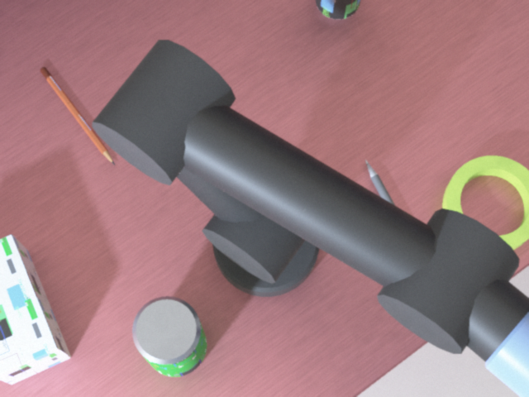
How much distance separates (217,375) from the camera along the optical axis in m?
1.10

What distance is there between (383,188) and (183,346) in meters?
0.30

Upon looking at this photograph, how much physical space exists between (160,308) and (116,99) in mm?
219

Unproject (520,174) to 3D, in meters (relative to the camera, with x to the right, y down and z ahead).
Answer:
(0.281, -0.026, 1.134)

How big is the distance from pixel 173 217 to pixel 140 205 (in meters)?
0.04

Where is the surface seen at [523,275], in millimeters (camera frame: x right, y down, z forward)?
(469, 140, 1866)

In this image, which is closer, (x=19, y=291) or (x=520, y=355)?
(x=520, y=355)

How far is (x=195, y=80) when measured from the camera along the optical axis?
2.905ft

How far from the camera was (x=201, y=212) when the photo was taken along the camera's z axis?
1146mm

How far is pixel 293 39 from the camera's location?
1.20m

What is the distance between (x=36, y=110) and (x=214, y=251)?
10.66 inches

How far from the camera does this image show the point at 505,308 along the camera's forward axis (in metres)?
0.87

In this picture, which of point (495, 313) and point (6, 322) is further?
point (6, 322)

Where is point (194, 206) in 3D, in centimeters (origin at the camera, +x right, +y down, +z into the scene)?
(-7.8, 0.9, 114.8)

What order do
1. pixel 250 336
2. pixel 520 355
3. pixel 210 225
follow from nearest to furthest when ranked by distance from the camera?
pixel 520 355
pixel 210 225
pixel 250 336

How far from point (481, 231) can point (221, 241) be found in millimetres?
254

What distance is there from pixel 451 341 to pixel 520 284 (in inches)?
40.35

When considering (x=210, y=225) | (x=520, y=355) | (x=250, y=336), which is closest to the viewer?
(x=520, y=355)

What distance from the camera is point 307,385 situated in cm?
109.5

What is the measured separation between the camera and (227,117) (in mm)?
897

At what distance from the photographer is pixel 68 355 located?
1.08 m

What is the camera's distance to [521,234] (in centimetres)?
111.5

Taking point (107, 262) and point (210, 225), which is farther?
point (107, 262)
